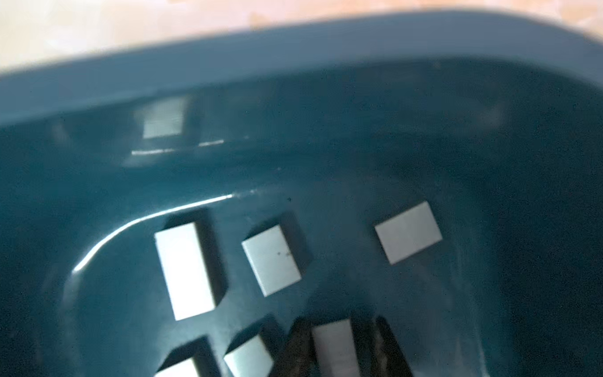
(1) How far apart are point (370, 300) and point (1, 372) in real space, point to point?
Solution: They're about 10.0 centimeters apart.
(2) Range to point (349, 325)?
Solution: 9.6 centimeters from the camera.
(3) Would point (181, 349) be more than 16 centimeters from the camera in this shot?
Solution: No.
